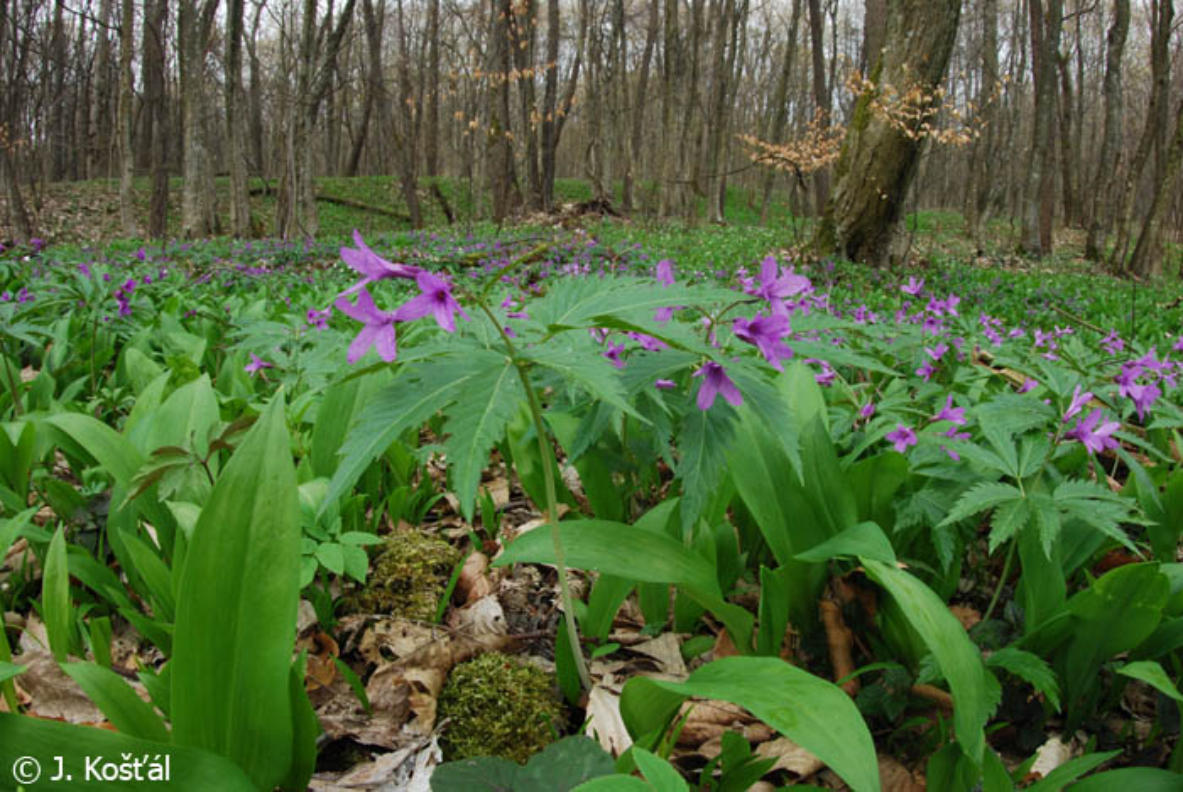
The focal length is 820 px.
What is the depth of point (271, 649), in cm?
32.1
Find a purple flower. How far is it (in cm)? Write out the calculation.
Location: (372, 265)
Opposite edges: (342, 257), (416, 276)
Size in pixels = sqrt((416 - 342)**2 + (276 - 257)**2) = 76 px
True size ~ 2.9 cm
Depth = focal length * true size / size in pixels = 820 * 2.9 / 76 = 31.3 cm
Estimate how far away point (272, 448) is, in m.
0.337
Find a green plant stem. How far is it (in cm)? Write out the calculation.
Location: (551, 495)
Opposite edges: (480, 299), (588, 688)
Size in pixels = sqrt((588 - 480)**2 + (688 - 299)**2) = 404 px
True size ~ 18.3 cm
Depth = focal length * true size / size in pixels = 820 * 18.3 / 404 = 37.1 cm
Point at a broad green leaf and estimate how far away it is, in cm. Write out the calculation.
Location: (943, 650)
Opposite edges: (874, 559), (981, 760)
Size in pixels = sqrt((981 - 874)**2 + (760 - 559)**2) = 228 px
True size ~ 9.6 cm
Depth = focal length * true size / size in pixels = 820 * 9.6 / 228 = 34.5 cm
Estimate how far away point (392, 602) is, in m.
0.536
